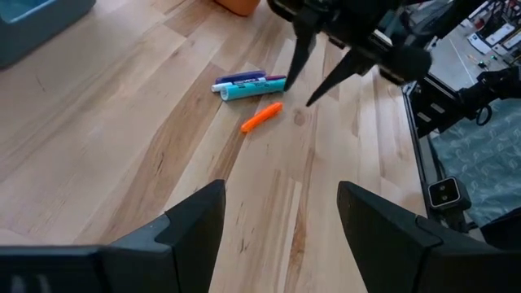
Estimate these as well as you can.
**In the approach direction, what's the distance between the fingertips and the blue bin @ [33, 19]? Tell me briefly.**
Estimated 0.156 metres.

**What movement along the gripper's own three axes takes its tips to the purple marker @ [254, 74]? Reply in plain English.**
0.022 metres to the left, 0.026 metres up and 0.301 metres forward, relative to the hand.

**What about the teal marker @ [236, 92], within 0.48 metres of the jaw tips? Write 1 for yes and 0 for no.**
1

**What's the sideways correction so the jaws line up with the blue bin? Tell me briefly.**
Estimate: 0.210 metres to the left.

